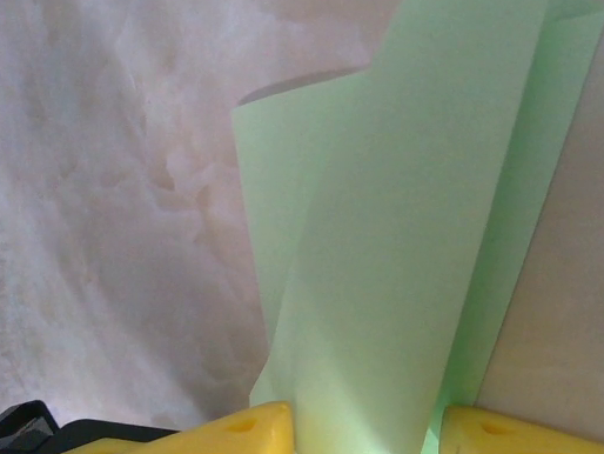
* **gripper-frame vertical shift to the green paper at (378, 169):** up by 5 centimeters
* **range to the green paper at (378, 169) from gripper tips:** 5 centimeters
